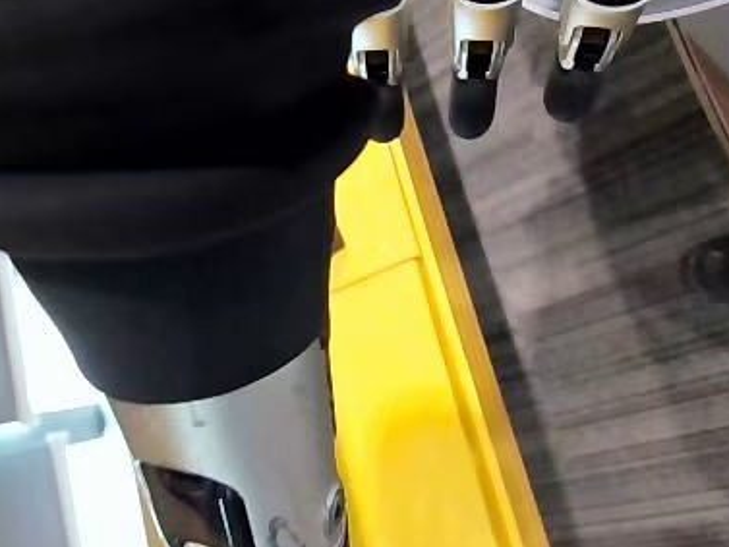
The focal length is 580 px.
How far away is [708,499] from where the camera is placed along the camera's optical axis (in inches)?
21.38

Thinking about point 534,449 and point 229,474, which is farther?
point 534,449

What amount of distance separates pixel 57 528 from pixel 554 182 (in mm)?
906

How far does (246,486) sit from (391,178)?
0.453 m

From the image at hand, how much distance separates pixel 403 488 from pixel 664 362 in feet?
0.950

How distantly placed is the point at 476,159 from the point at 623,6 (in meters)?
0.576

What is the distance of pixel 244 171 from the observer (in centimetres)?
4.8

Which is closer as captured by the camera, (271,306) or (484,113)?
(271,306)

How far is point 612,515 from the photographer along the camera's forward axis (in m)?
0.594

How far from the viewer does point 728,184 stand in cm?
53.4

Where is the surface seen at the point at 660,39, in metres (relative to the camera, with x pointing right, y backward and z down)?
(0.299, -0.568, -0.236)

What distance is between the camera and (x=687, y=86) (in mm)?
554

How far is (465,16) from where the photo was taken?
5.96 inches

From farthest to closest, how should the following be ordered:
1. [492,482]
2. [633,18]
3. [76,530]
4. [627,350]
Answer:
[76,530], [627,350], [492,482], [633,18]

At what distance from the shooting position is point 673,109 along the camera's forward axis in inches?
22.09

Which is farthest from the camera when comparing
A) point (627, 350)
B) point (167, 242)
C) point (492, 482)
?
point (627, 350)

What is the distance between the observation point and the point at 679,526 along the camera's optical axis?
0.557 meters

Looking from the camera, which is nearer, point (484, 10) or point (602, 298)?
point (484, 10)

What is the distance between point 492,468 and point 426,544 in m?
0.086

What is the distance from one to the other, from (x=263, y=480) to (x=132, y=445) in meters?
0.014

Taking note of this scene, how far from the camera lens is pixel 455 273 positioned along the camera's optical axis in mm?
517

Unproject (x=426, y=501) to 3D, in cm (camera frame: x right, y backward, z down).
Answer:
(5.3, -48.2, 18.8)

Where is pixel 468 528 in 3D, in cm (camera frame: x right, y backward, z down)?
(8.5, -46.3, 20.3)
